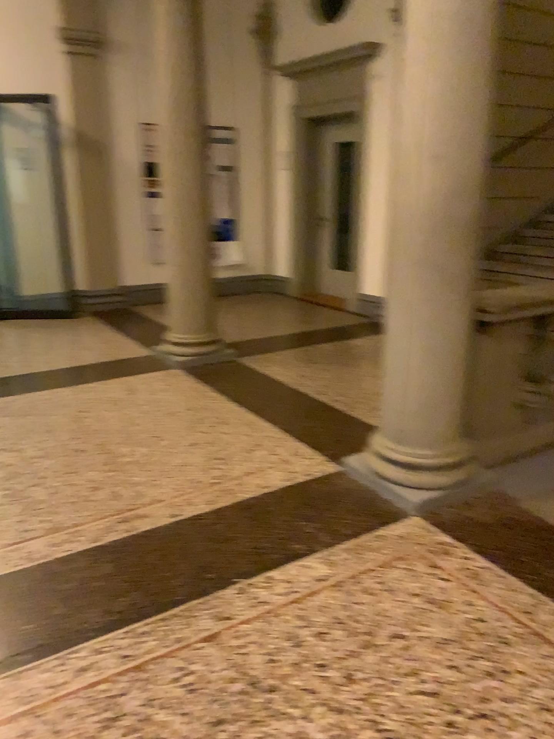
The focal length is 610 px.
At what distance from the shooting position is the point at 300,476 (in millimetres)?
3135

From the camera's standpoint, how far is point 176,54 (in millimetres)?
4539

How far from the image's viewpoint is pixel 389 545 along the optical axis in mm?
2533

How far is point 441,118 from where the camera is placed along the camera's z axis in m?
2.50

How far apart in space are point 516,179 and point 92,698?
240cm

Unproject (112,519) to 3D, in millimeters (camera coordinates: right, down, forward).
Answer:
(-732, 709, 2750)

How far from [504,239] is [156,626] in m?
2.03

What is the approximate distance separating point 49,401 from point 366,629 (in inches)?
116

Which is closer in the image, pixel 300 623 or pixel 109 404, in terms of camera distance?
pixel 300 623

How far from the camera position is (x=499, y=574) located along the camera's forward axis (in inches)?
92.4

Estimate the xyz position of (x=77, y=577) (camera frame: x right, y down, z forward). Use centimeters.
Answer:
(-76, 83, 235)

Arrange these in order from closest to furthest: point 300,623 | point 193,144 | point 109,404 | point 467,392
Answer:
point 300,623 → point 467,392 → point 109,404 → point 193,144

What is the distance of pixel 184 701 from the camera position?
179 cm

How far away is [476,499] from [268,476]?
3.32ft

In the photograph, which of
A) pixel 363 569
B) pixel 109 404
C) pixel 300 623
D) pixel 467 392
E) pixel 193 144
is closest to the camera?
pixel 300 623

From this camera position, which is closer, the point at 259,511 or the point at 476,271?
the point at 476,271

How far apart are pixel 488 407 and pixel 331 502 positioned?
0.85 meters

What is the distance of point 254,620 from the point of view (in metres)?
2.11

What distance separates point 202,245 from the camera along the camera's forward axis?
4906 mm

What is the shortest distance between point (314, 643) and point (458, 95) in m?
2.13

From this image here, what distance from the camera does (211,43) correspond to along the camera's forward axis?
4.56 metres

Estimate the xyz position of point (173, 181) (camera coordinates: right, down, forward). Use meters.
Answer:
(-0.81, -1.42, 4.85)
